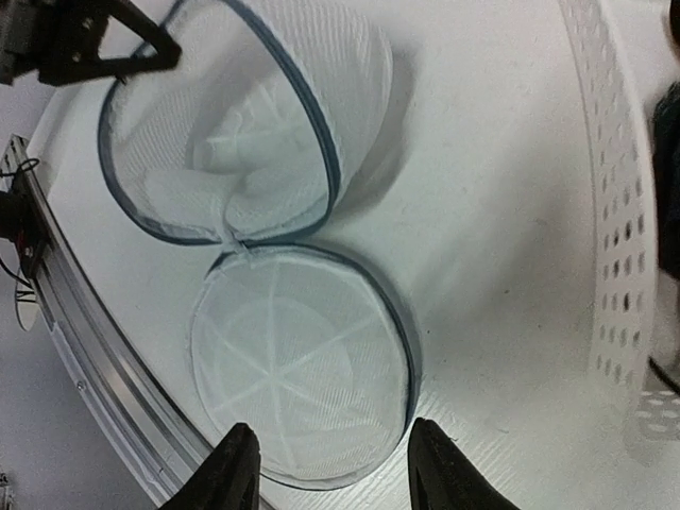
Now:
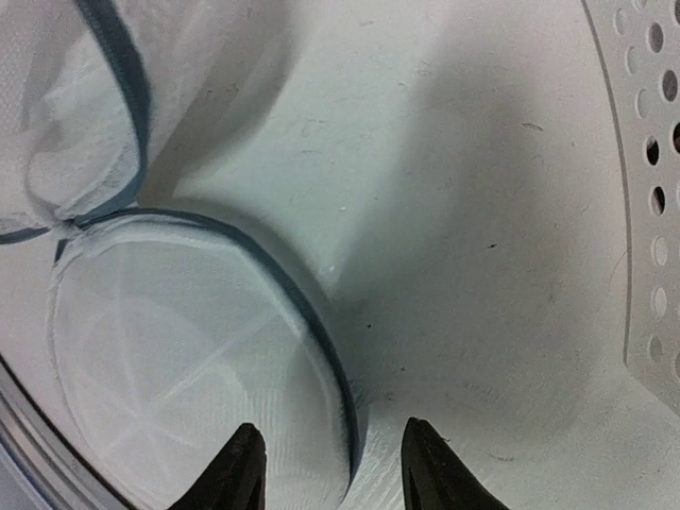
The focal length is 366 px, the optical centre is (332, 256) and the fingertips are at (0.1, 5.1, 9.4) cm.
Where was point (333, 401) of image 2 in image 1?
[403, 376]
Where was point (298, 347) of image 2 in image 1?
[388, 341]
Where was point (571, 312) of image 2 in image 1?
[552, 338]
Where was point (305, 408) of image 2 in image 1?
[385, 379]
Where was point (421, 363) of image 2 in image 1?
[457, 359]
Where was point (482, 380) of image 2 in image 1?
[492, 374]
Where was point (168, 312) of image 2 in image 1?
[304, 310]
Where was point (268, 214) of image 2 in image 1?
[376, 258]
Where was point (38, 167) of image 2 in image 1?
[236, 203]
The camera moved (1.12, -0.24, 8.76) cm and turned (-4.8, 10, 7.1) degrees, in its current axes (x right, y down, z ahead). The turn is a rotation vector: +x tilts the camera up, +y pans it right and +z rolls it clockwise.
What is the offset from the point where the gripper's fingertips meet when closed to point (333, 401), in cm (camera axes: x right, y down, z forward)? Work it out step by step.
Same point in image 1: (403, 376)
Lens distortion: small
Without the rotation = (403, 376) rotated by (4.8, -10, -7.1) degrees = (349, 335)
Disparity in y = 335 − 401 = -66 px
Pixels from centre = 335 − 256 = 79 px
Depth = (focal length × move down − pixels from centre × move ahead) / disparity = (366 × (-0.24) − 79 × 8.76) / (-66) = (-87.84 − 692.04) / (-66) = -779.88 / (-66) = 11.8 cm
Right of the camera ≈ 0.0 cm
Down from the camera ≈ 4.9 cm
Offset = (right, down, depth) − fingertips = (0.0, 4.9, 11.8) − (0.1, 5.1, 9.4) = (-0.1, -0.2, 2.4) cm
Between the fingers? no
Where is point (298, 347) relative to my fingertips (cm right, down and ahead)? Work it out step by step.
Same point in image 1: (388, 341)
Lens distortion: small
Without the rotation = (388, 341) rotated by (4.8, -10, -7.1) degrees = (331, 305)
Disparity in y = 305 − 347 = -42 px
Pixels from centre = 305 − 256 = 49 px
Depth = (focal length × move down − pixels from centre × move ahead) / disparity = (366 × (-0.24) − 49 × 8.76) / (-42) = (-87.84 − 429.24) / (-42) = -517.08 / (-42) = 12.3 cm
Right of the camera ≈ -1.2 cm
Down from the camera ≈ 3.2 cm
Offset = (right, down, depth) − fingertips = (-1.2, 3.2, 12.3) − (0.1, 5.1, 9.4) = (-1.3, -1.9, 2.9) cm
Between the fingers? no
